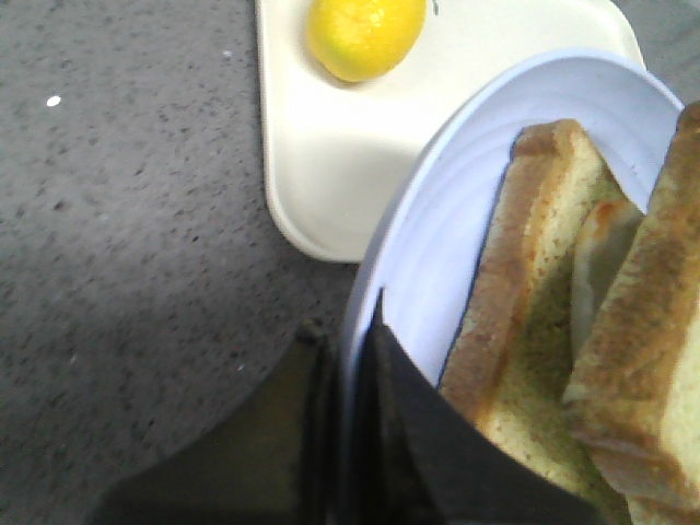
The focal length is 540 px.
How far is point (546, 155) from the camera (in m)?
0.174
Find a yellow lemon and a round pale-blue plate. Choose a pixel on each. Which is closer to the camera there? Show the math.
Yellow lemon: pixel (363, 34), depth ~ 27.0 cm
Round pale-blue plate: pixel (439, 219), depth ~ 16.6 cm
Compare the depths: 16.6 < 27.0
Answer: round pale-blue plate
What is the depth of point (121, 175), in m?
0.225
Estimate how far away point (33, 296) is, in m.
0.193
